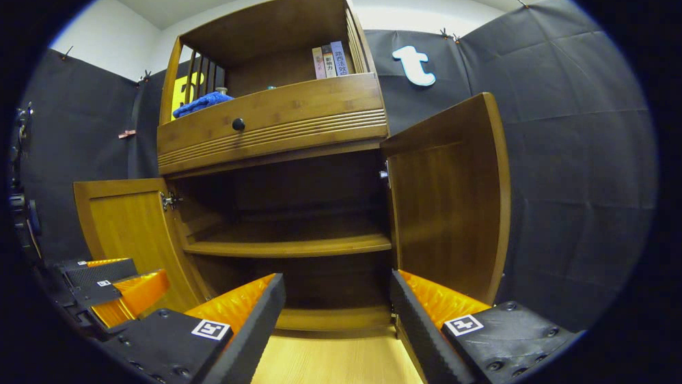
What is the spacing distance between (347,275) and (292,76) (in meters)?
0.924

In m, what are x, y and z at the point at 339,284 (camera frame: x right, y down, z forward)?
(-0.001, 0.406, 0.775)

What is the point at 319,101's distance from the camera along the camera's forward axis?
1.233 ft

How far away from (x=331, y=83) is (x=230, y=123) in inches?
8.86

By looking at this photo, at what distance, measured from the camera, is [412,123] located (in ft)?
2.906

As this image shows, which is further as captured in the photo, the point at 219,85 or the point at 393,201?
the point at 219,85

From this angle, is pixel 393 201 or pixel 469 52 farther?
pixel 469 52

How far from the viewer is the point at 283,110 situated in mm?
381

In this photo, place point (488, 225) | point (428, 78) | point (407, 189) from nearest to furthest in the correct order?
point (488, 225) < point (407, 189) < point (428, 78)

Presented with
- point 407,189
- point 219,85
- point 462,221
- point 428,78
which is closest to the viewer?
point 462,221

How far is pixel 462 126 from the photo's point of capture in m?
0.138

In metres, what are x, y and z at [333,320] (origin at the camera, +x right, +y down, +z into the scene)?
(-0.020, 0.442, 0.559)

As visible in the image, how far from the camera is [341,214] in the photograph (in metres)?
0.759

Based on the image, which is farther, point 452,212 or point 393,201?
point 393,201

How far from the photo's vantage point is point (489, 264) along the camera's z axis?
0.130 m

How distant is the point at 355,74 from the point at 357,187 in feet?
1.612

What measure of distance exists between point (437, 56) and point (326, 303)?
1369mm

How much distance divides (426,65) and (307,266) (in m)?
1.208

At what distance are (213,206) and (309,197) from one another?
0.352 metres

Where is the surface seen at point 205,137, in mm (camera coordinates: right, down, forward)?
(-293, -128, 393)

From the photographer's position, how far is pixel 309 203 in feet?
2.639

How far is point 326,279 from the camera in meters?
0.821

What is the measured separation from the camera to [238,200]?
31.44 inches
